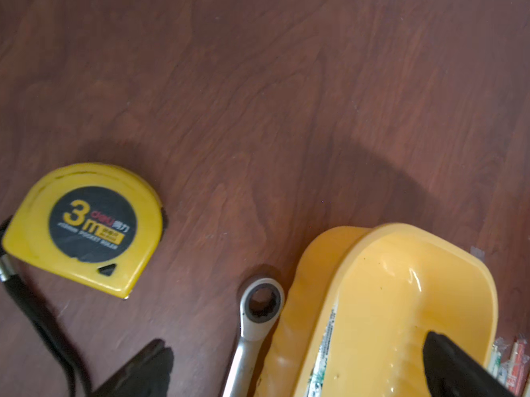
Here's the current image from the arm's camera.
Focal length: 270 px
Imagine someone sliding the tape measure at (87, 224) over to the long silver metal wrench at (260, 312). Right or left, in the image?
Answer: right
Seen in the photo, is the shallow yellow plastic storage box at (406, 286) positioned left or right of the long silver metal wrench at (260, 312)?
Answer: right
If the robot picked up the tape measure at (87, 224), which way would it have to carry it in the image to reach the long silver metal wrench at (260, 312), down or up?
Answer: down
